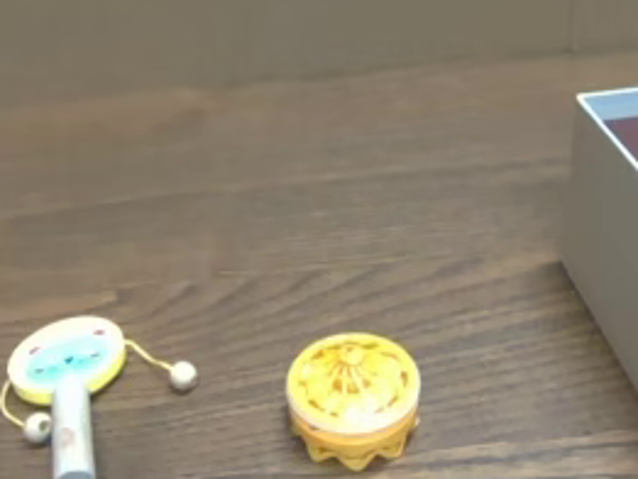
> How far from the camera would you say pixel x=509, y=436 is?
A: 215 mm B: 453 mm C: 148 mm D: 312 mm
D: 312 mm
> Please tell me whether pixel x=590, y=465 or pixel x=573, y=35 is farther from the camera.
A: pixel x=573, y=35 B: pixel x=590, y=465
A: pixel x=573, y=35
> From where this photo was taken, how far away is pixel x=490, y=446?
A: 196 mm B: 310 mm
B: 310 mm
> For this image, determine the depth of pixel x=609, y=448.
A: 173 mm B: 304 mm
B: 304 mm
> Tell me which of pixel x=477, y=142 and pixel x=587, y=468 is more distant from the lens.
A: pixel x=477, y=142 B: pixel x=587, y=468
A: pixel x=477, y=142
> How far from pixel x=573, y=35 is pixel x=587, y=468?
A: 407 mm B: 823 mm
A: 407 mm
